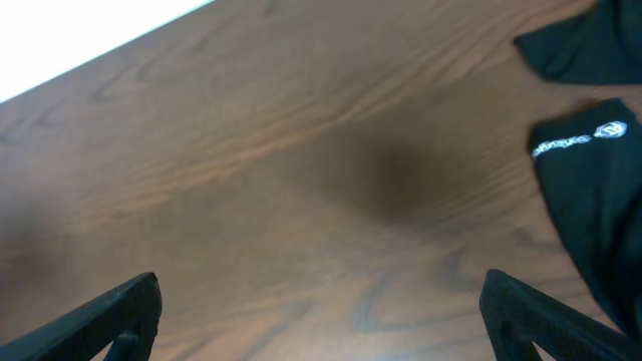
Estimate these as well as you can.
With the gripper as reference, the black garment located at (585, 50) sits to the right.
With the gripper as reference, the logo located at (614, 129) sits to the right.
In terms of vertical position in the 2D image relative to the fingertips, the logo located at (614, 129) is further up.
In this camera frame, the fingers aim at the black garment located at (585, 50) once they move up.
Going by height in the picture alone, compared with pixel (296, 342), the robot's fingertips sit higher.
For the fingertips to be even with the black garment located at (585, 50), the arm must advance 29.6 cm.
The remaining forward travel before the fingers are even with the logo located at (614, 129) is 20.8 cm.
